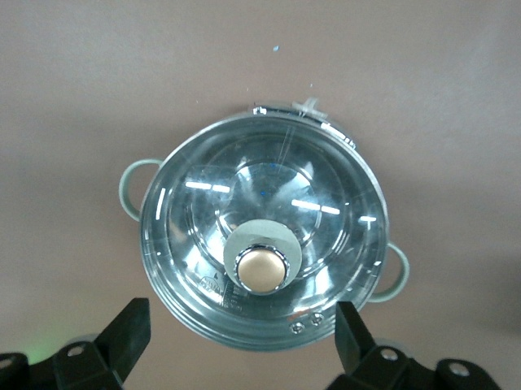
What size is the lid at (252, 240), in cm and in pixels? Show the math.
Actual span ≈ 23.7 cm
Opposite edges: (162, 298), (367, 167)
Span in pixels = √((367 − 162)² + (298 − 167)²) = 243 px
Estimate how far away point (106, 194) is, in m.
0.449
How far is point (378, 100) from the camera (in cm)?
39.5
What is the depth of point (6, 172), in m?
0.449
